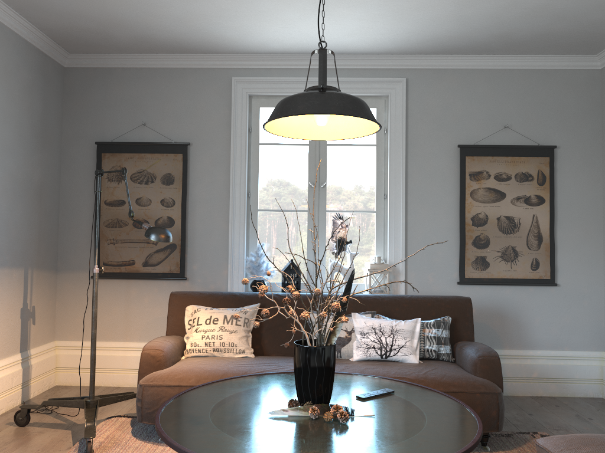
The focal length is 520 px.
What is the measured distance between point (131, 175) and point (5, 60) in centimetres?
121

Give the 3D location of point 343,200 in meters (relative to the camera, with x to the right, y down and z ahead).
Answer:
(0.34, -0.19, 4.36)

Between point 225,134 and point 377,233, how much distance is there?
1505mm

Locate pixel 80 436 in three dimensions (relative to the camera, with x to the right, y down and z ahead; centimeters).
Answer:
(-134, 128, 315)

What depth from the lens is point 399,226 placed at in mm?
4267

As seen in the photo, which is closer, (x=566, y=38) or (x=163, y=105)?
(x=566, y=38)

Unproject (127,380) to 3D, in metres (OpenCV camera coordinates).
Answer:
(-1.42, 1.28, 4.26)

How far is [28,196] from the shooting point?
3.90 m

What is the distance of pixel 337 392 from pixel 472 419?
2.05 feet

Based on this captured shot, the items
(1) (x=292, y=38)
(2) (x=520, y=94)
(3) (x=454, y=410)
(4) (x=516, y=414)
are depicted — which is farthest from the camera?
(2) (x=520, y=94)

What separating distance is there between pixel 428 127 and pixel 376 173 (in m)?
0.57

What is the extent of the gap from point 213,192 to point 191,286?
0.80 m

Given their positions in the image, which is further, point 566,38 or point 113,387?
point 113,387

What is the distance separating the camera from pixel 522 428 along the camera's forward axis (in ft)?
11.2

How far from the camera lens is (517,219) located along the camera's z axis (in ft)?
13.8

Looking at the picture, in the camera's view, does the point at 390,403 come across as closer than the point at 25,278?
Yes

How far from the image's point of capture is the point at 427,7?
135 inches

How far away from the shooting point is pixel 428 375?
3015 mm

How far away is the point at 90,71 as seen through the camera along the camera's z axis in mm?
4424

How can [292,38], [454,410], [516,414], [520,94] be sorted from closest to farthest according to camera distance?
1. [454,410]
2. [516,414]
3. [292,38]
4. [520,94]

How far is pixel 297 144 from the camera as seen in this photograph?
4.38 metres

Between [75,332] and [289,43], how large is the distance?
9.59 ft

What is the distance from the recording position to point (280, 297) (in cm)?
371
